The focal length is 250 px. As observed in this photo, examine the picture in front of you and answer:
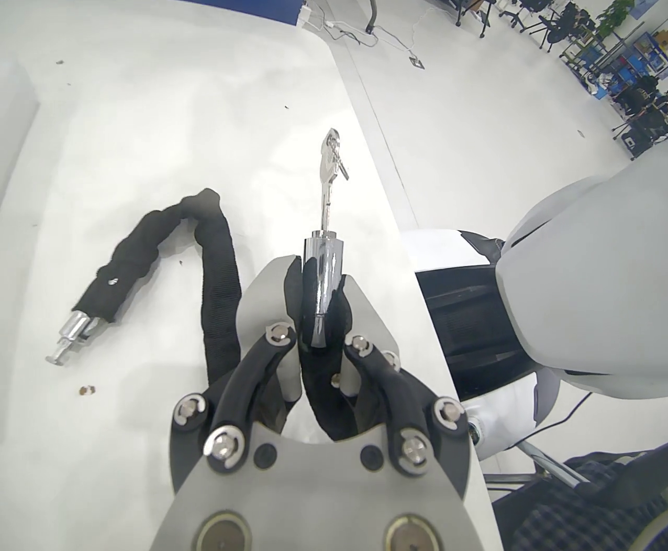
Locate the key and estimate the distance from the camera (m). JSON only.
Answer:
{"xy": [330, 161], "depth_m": 0.128}

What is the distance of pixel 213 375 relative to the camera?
0.543 feet

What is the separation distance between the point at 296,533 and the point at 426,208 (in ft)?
4.726

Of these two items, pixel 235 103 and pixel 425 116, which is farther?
pixel 425 116

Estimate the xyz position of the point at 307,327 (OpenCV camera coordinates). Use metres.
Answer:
(-0.011, 0.022, 0.108)

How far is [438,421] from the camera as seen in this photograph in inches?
2.69

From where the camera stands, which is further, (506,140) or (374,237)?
(506,140)

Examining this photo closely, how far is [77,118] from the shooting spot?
0.209 metres

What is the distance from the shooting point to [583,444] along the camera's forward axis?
3.686ft

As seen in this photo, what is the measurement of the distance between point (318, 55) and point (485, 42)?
4183mm

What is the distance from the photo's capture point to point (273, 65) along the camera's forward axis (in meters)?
0.348

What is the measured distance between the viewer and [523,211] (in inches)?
68.05

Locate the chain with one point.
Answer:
(214, 261)

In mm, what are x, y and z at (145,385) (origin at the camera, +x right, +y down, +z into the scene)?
(-126, 73, 154)

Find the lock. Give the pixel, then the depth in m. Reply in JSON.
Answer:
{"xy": [324, 255], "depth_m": 0.116}

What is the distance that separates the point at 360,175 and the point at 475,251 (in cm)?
58.4

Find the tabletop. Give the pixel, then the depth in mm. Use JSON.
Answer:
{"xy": [130, 129], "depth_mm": 225}

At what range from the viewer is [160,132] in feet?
0.776

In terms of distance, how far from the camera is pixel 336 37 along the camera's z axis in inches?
67.49

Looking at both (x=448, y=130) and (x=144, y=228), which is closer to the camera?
(x=144, y=228)

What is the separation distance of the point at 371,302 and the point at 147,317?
0.189 m
